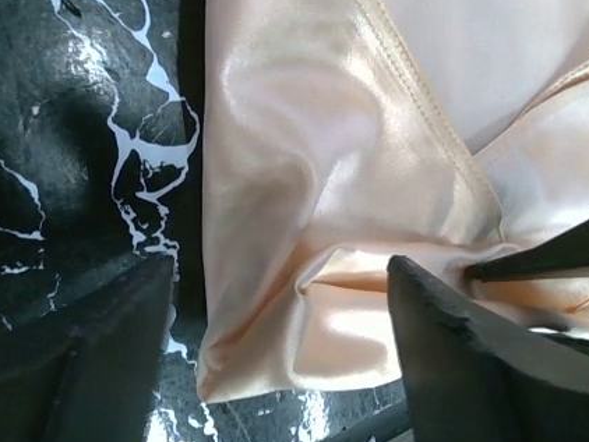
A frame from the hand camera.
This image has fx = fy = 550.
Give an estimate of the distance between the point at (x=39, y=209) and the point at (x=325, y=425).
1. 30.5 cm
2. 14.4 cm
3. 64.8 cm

2. 14.4 cm

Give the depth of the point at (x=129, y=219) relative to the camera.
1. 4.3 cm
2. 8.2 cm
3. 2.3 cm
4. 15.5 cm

4. 15.5 cm

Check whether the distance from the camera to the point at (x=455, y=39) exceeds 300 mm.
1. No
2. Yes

1. No

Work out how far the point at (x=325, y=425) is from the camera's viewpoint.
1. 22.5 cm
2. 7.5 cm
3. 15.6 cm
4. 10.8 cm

1. 22.5 cm

